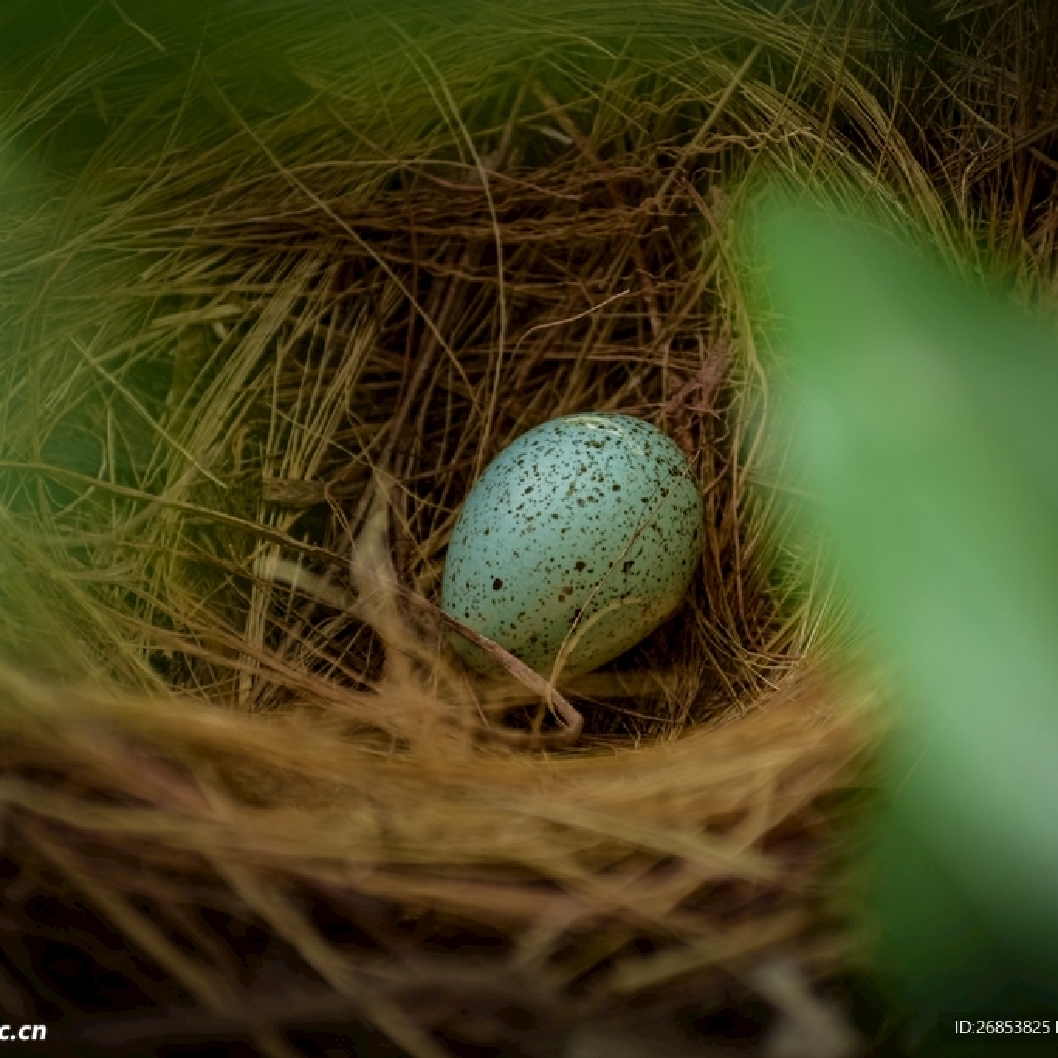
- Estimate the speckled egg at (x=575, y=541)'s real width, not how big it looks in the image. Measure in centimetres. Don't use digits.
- two centimetres
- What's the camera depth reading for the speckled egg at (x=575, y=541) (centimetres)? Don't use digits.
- eleven centimetres
